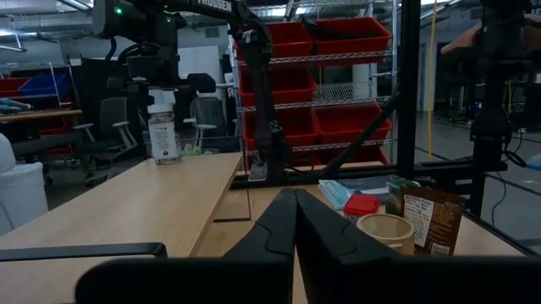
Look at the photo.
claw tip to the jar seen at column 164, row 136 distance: 0.43 meters
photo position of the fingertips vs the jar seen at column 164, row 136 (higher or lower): lower
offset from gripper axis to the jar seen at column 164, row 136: left 0.20 meters; down 0.08 meters
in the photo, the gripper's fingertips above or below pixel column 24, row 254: above
